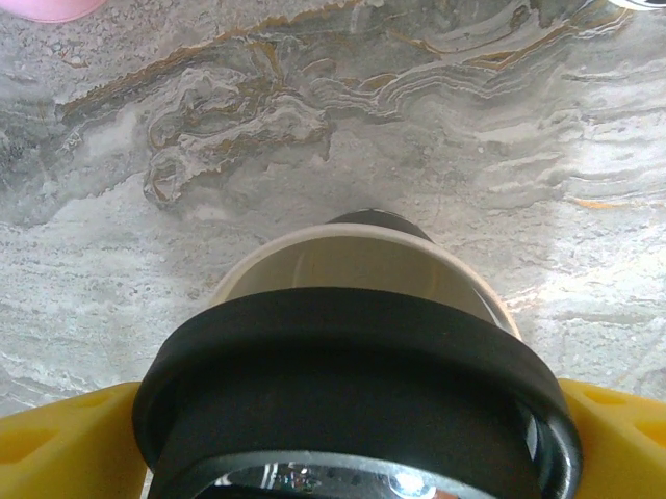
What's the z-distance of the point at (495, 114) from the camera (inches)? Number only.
7.3

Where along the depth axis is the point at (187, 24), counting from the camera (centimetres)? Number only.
19.3

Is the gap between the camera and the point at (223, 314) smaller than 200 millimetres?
yes

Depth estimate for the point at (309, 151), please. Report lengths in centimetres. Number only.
20.0

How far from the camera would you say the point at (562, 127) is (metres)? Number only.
0.182

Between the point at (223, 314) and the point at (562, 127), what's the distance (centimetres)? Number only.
17.7

